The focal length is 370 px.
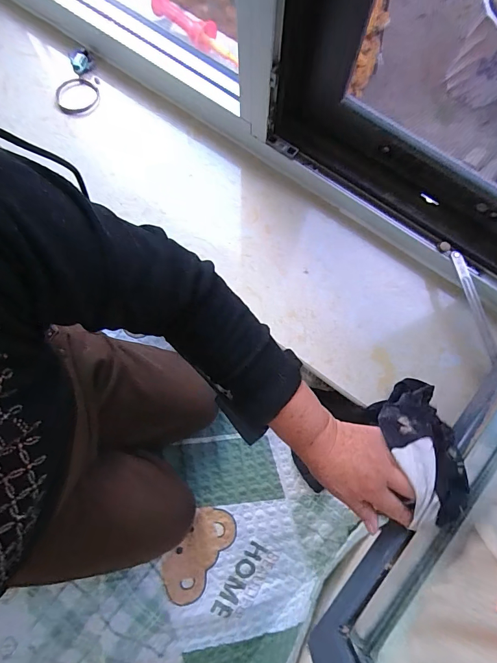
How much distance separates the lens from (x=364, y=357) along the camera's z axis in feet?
1.754

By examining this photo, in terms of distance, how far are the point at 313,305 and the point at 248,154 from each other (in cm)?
27.8

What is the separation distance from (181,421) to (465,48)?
1949 mm

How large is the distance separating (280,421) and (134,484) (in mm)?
287

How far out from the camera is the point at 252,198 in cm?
59.3

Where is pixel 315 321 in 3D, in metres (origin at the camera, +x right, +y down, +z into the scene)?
(0.100, -0.015, 0.547)

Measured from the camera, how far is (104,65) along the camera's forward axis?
24.90 inches

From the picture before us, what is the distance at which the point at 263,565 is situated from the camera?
622 millimetres

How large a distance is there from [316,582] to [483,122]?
1.954 metres

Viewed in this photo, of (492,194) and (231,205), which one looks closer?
(492,194)

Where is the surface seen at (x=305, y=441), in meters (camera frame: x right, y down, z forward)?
(0.061, 0.116, 0.387)

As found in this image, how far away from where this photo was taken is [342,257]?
1.875 ft

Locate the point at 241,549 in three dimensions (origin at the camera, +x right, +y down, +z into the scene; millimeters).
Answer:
(-12, 369, 622)

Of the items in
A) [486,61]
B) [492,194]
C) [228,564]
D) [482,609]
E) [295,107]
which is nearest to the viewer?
[482,609]

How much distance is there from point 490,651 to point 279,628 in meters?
0.426

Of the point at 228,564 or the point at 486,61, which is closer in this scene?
the point at 228,564

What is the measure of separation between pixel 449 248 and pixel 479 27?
62.69 inches

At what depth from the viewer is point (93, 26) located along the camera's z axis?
1.863ft

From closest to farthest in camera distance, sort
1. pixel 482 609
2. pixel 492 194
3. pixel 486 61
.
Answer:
pixel 482 609 → pixel 492 194 → pixel 486 61

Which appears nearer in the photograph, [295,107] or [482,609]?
[482,609]

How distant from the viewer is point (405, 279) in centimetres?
56.0

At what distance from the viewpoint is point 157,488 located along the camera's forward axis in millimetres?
553

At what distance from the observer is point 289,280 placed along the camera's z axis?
21.97 inches
